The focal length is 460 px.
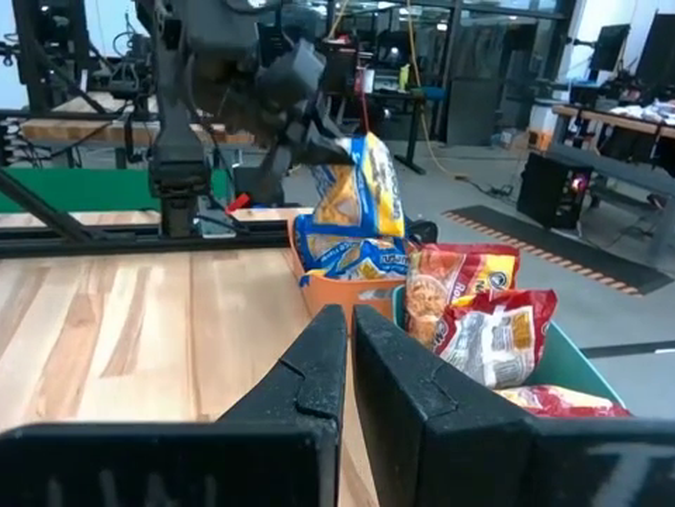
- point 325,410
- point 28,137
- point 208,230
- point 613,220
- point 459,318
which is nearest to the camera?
point 325,410

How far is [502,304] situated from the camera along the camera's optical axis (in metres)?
0.39

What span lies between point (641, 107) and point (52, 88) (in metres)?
3.65

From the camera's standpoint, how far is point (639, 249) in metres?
3.21

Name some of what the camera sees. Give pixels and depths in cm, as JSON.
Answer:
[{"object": "desk", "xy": [663, 133], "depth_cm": 280.5}]

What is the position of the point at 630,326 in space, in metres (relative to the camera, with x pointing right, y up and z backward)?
(1.428, -0.354, -2.307)

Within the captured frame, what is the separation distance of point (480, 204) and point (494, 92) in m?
2.36

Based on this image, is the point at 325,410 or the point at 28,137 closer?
the point at 325,410

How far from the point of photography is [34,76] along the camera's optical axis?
70.94 inches

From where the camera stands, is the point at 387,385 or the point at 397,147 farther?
the point at 397,147

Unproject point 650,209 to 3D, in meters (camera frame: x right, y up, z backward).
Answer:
(2.194, 0.311, -3.319)

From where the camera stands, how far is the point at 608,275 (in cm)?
283.1

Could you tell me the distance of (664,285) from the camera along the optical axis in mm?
2767

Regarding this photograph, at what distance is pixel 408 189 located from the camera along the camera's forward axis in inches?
168.74

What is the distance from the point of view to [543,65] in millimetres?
5399

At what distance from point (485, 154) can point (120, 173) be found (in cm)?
509.5

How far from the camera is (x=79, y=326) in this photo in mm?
487

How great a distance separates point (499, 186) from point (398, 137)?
1494mm
